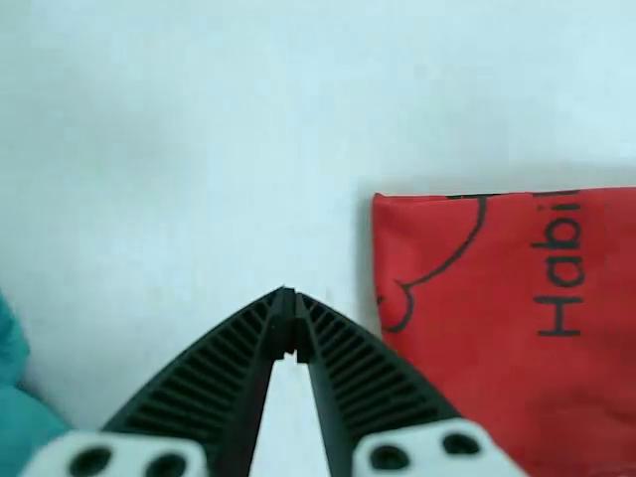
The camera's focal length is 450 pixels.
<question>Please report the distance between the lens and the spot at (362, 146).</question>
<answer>Depth: 19.7 cm.</answer>
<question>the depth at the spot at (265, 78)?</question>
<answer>It's about 19.1 cm away.</answer>
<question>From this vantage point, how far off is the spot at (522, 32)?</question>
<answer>About 18.7 cm.</answer>
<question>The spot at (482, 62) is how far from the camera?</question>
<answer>The spot at (482, 62) sits about 18.9 cm away.</answer>
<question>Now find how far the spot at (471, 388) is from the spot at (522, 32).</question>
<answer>Just about 15.1 cm.</answer>
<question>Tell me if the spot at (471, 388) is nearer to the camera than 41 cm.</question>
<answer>Yes.</answer>
